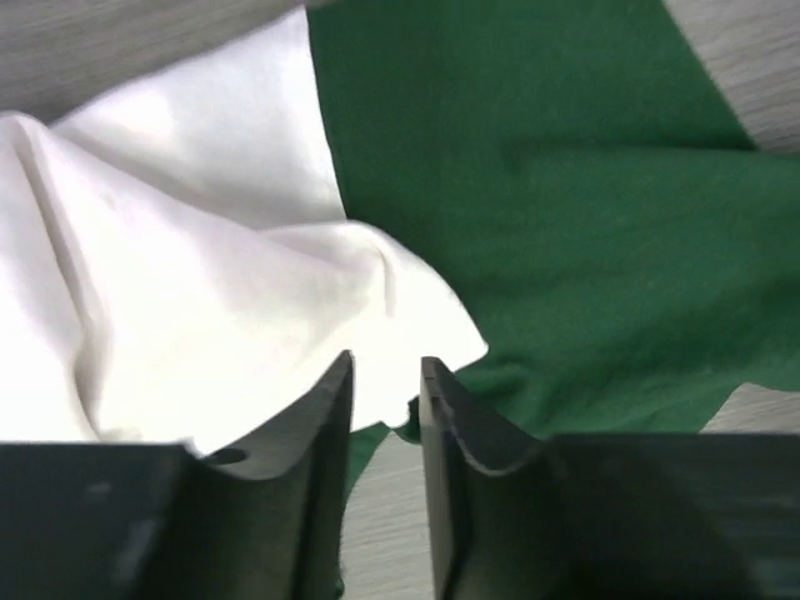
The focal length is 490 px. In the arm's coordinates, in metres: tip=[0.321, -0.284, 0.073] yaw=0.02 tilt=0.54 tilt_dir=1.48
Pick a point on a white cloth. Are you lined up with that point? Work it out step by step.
White cloth: at (188, 274)
Going straight down, the gripper lands at: (385, 327)
Error right in the image ≈ -0.062 m
Error up in the image ≈ 0.025 m
Image right, in the arm's axes = (cos(yaw), sin(yaw)) = (cos(0.02), sin(0.02)) = (1.000, 0.020)
Image up, in the arm's axes = (-sin(yaw), cos(yaw)) = (-0.020, 1.000)
Move = error right · image right + error up · image up = -0.062 · (1.000, 0.020) + 0.025 · (-0.020, 1.000) = (-0.062, 0.024) m
New position = tip + move = (0.321, -0.284) + (-0.062, 0.024) = (0.259, -0.260) m
Distance to move = √((-0.062)² + 0.024²) = 0.066 m
Lined up (within 0.02 m)? 0.066 ≥ 0.02, so no
